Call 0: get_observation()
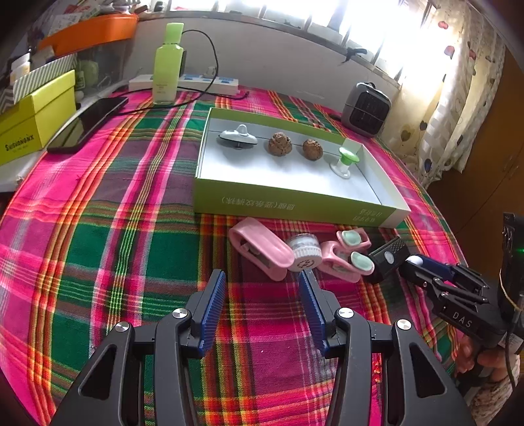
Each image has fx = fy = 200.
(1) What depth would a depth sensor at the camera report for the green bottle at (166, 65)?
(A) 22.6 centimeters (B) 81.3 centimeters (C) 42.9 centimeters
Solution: A
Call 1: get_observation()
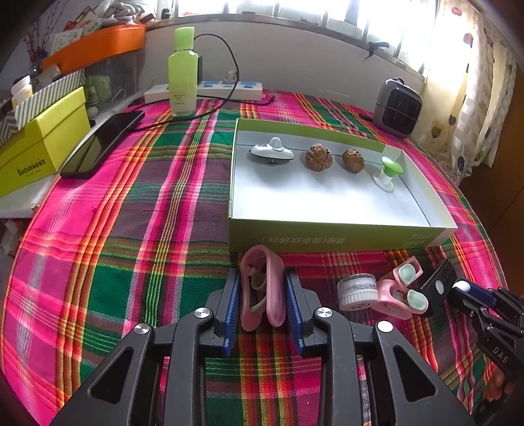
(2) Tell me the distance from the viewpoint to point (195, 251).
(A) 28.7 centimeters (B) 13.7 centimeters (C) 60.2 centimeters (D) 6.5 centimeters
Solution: B
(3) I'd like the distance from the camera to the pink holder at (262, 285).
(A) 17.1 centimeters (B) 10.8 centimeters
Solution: B
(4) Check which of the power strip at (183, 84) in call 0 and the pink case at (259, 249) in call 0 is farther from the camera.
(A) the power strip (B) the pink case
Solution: A
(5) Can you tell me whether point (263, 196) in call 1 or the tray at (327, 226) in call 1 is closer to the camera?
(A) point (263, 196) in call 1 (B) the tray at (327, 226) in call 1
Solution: B
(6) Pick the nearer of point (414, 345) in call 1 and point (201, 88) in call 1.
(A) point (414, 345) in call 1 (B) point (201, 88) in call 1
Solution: A
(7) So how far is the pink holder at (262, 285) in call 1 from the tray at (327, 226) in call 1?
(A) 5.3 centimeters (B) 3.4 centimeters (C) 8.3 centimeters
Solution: A
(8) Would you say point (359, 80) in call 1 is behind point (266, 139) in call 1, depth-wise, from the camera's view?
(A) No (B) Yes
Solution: B
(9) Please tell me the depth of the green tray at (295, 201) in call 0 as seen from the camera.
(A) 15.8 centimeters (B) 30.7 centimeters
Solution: A
